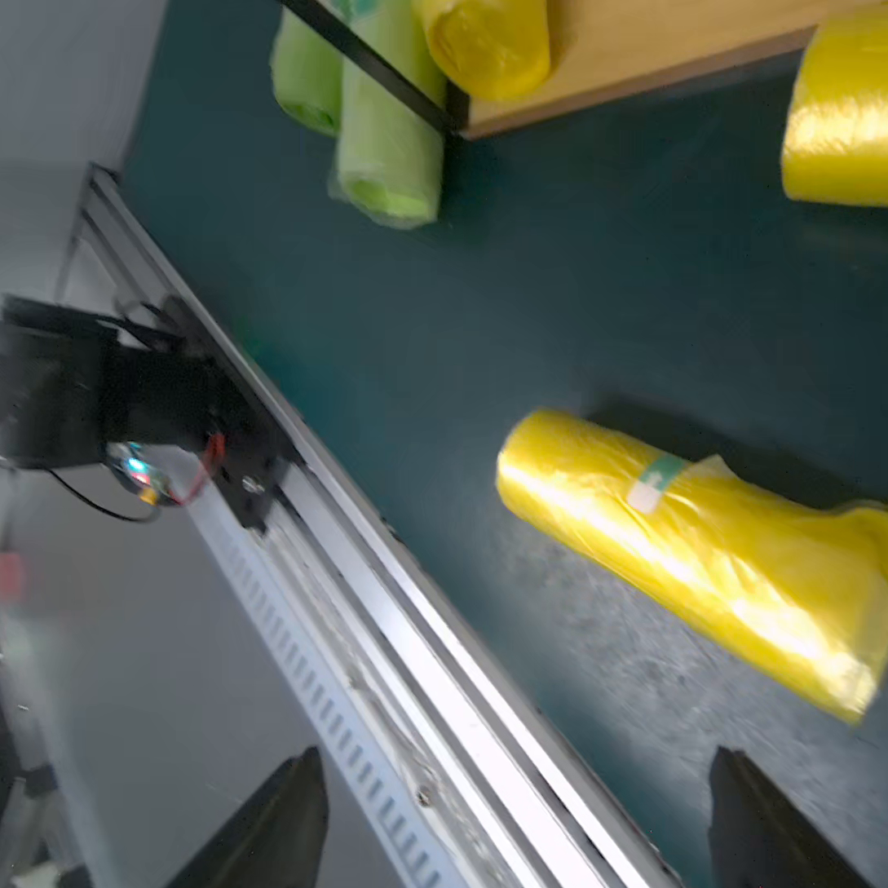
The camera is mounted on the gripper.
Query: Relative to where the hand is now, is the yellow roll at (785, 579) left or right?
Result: Hmm, right.
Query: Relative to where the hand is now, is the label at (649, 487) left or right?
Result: Hmm, right.
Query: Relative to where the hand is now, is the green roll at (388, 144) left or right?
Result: Hmm, left.
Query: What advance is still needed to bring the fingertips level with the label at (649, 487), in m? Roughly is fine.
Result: Approximately 0.11m.
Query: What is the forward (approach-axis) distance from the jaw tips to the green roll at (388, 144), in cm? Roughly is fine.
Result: I'd say 25cm.
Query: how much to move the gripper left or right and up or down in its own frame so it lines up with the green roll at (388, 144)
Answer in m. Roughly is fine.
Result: The gripper should go 0.06m to the left and 0.11m up.
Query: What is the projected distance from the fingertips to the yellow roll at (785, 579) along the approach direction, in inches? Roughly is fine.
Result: 3in.
